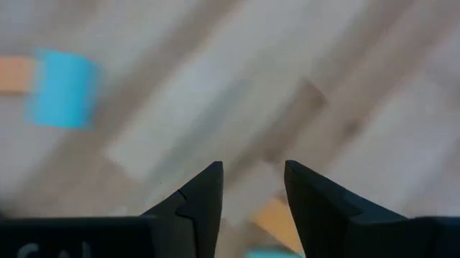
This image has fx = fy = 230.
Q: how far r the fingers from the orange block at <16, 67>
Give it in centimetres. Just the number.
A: 22.7
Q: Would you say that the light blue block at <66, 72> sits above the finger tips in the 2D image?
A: yes
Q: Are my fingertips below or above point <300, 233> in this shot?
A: above
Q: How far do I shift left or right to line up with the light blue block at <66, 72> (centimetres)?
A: left: 14.5
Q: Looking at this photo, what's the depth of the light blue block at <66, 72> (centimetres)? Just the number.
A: 18.7
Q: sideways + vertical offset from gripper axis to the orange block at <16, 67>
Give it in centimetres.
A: left: 19.6, up: 4.0
